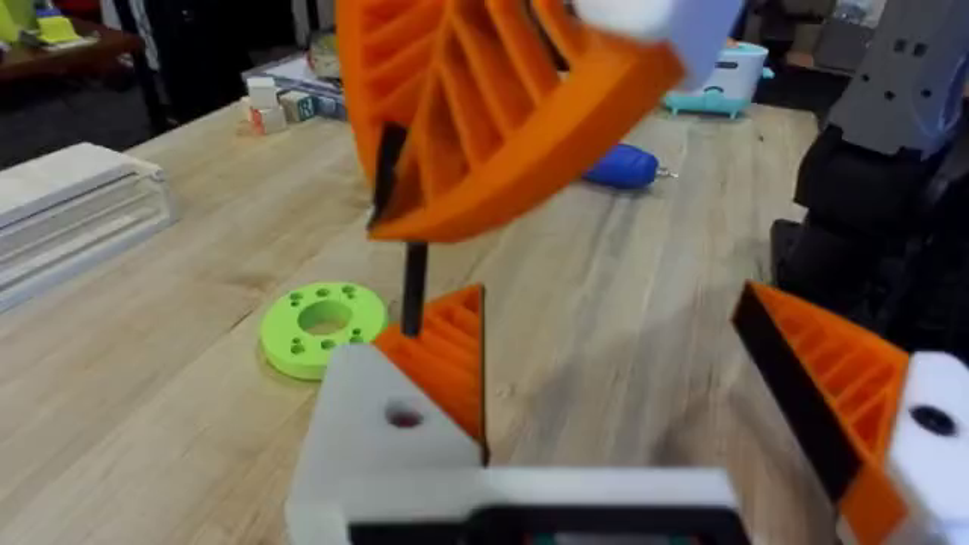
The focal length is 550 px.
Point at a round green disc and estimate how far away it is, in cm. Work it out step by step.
Pixel: (327, 315)
Edge pixels: (270, 361), (367, 289)
Span in the image = sqrt((367 - 270)^2 + (361 - 289)^2) = 121 px
True span: about 8.7 cm
Depth = focal length * true span / span in the image = 550 * 8.7 / 121 = 39.5 cm
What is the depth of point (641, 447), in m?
0.340
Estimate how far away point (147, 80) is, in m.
2.373
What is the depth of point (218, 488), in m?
0.305
